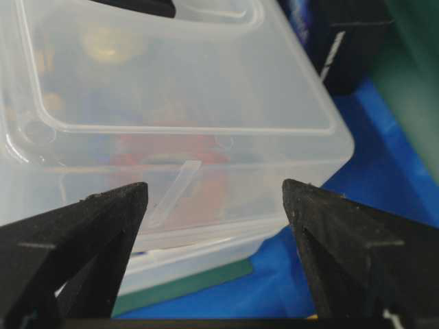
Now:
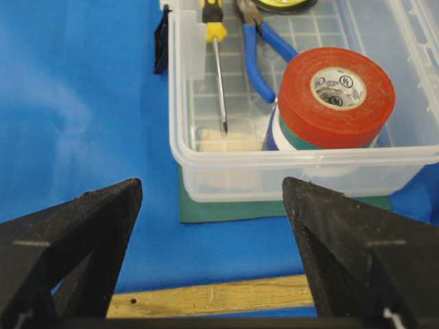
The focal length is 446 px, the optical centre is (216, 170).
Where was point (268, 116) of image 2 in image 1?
hidden
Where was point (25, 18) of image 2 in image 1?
out of view
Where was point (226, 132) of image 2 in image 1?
hidden
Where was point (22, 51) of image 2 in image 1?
out of view
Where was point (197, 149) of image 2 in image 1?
hidden
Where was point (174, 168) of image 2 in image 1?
hidden
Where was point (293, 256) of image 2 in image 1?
out of view
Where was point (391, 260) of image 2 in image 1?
on the gripper
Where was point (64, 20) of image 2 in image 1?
out of view
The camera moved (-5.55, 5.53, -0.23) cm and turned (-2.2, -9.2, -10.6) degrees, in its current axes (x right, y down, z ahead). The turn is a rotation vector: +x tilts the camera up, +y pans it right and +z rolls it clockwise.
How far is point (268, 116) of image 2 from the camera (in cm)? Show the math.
In image 1: hidden, so can't triangulate
Depth by eye ≈ 39.4 cm
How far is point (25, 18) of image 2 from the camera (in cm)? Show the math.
In image 1: out of view, so can't triangulate
Depth by eye ≈ 45.2 cm
